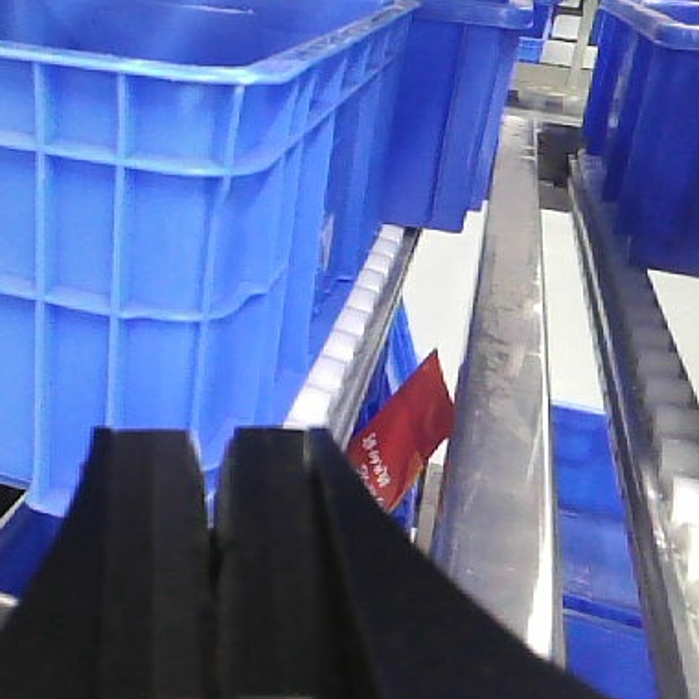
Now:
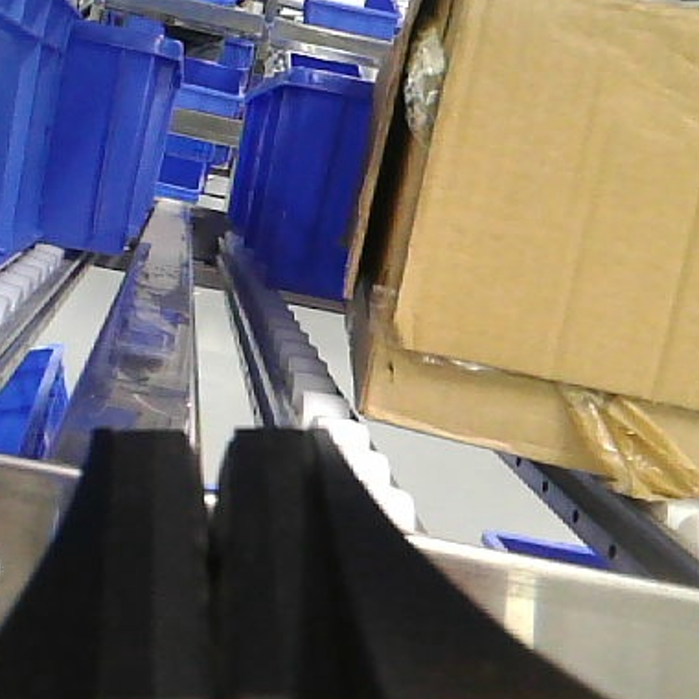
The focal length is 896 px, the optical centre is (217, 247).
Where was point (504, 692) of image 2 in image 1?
on the gripper
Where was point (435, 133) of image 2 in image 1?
out of view
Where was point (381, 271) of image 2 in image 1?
out of view
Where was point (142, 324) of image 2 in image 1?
[496, 425]
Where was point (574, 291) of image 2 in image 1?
out of view
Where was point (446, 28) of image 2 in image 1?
out of view
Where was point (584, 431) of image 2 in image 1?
out of view
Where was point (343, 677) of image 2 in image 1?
on the gripper
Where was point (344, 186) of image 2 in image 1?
out of view
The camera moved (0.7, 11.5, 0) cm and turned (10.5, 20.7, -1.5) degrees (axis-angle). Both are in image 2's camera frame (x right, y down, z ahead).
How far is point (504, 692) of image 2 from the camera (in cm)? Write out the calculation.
Same point in image 1: it moves with the camera, so can't triangulate
Depth ≈ 6.5 cm
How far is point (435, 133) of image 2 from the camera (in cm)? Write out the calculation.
Same point in image 1: out of view, so can't triangulate
Depth ≈ 37.8 cm
